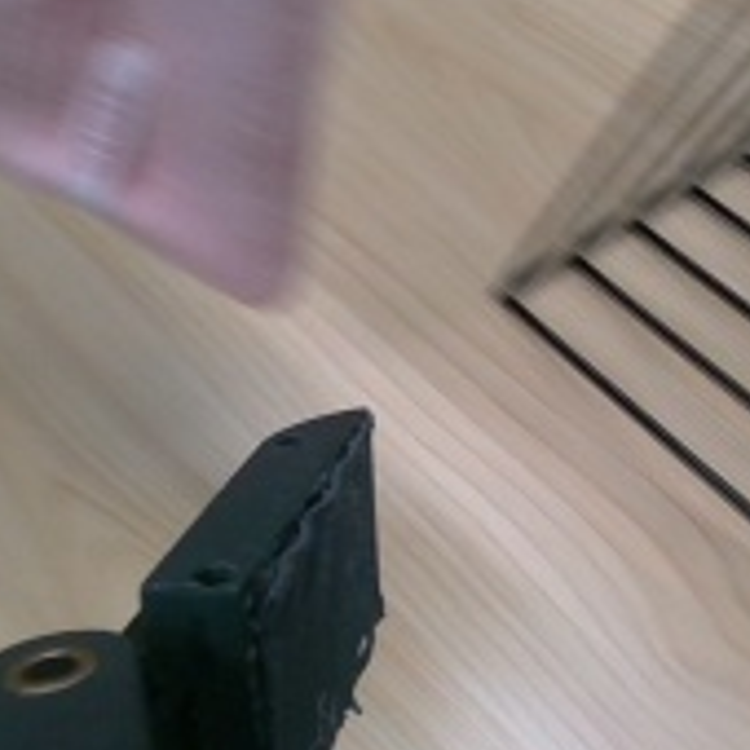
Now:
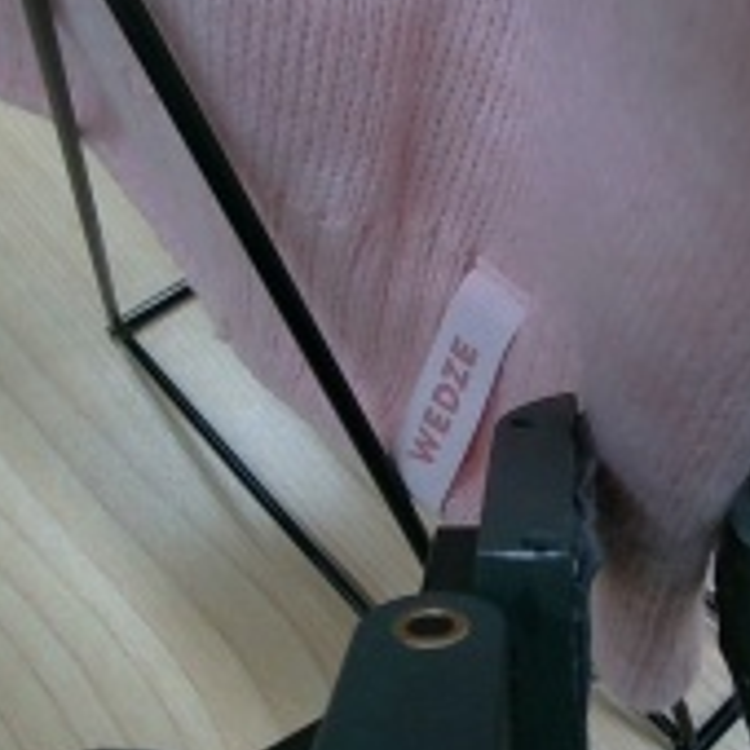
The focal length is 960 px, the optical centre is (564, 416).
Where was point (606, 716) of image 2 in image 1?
out of view
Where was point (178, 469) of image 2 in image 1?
[568, 397]
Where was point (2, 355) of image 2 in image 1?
[415, 313]
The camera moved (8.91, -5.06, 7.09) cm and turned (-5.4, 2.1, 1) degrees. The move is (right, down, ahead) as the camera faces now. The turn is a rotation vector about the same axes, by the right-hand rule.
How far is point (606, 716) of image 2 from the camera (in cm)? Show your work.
Match in image 1: out of view, so can't triangulate
Depth ≈ 22.0 cm
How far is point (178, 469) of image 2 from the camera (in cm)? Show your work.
Match in image 1: (568, 397)
Lens distortion: small
Corrected for the turn = (568, 397) rotated by (5.4, -2.1, -1) degrees = (532, 306)
Shift in x = 532 - 178 = 354 px
Pixels from centre = 532 - 564 = -32 px
Depth = (focal length × move right - pixels from centre × move ahead) / shift = (960 × 8.91 - (-32) × 7.09) / 354 = (8553.6 - (-226.88)) / 354 = 8780.48 / 354 = 24.8 cm
